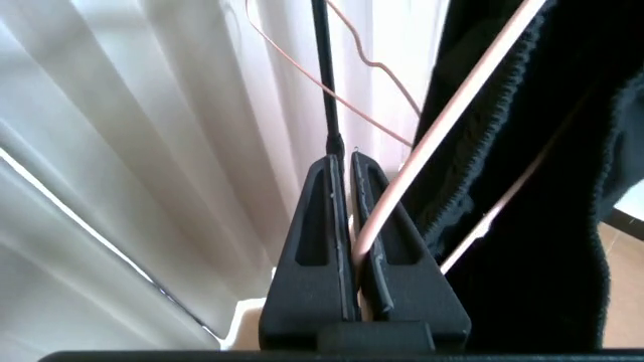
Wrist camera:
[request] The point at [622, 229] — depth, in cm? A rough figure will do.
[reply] It's 118 cm away.
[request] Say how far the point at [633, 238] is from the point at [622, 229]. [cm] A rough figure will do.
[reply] Straight line: 5 cm.
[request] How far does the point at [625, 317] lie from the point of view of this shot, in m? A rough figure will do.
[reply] Roughly 1.02 m.
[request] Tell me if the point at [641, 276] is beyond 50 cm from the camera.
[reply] yes
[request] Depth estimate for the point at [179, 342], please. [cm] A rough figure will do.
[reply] Depth: 96 cm.
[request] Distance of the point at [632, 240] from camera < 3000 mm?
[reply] yes
